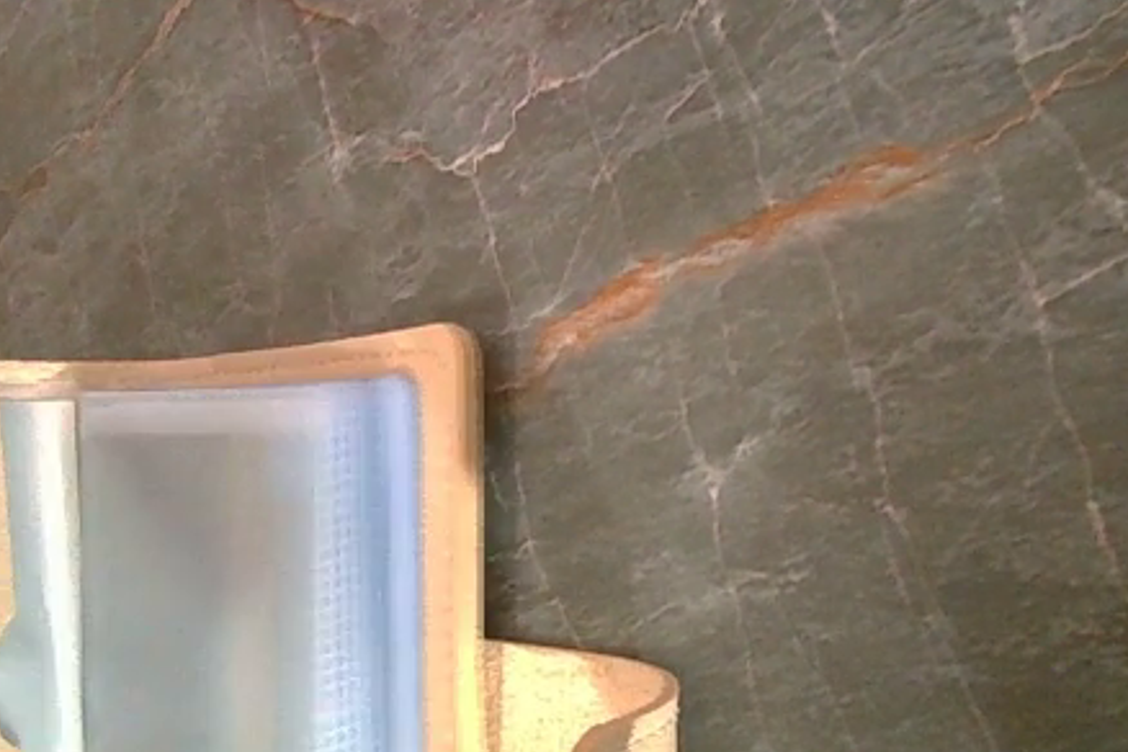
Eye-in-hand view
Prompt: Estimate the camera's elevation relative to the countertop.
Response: It's 10.7 centimeters up.

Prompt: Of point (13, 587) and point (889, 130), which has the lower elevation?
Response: It's point (889, 130).

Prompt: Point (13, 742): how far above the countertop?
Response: Its height is 2.3 centimeters.

